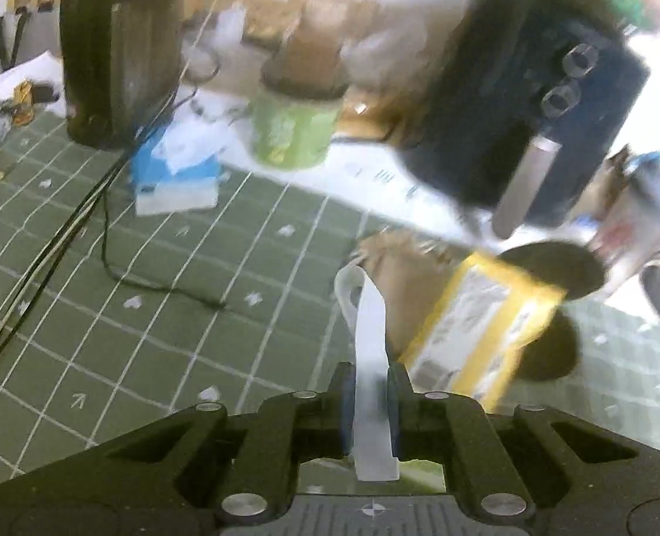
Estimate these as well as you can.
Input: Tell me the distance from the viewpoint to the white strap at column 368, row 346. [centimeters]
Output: 13.4 cm
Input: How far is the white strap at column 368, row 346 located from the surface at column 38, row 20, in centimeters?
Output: 110.6 cm
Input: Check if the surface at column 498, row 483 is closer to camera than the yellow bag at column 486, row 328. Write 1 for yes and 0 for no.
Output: 1
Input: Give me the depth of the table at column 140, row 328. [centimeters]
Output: 33.8 cm
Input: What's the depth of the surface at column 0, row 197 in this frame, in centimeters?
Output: 39.0 cm
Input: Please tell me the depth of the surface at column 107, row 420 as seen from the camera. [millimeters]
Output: 281 mm
